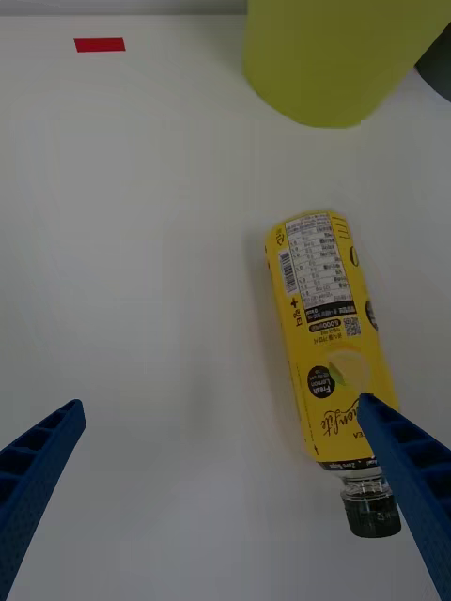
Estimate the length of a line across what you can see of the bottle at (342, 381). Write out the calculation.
True span ≈ 20.5 cm
Endpoints: (308, 213), (374, 537)
Apparent span = √((374 - 308)² + (537 - 213)²) = 331 px
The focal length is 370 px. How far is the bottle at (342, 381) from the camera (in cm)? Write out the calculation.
Distance = focal length · true span / apparent span = 370 · 20.5 / 331 = 22.9 cm
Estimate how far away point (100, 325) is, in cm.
26.2
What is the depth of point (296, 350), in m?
0.24
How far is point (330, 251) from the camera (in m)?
0.24
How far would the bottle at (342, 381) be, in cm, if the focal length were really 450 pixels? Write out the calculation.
Distance = focal length · true span / apparent span = 450 · 20.5 / 331 = 27.9 cm
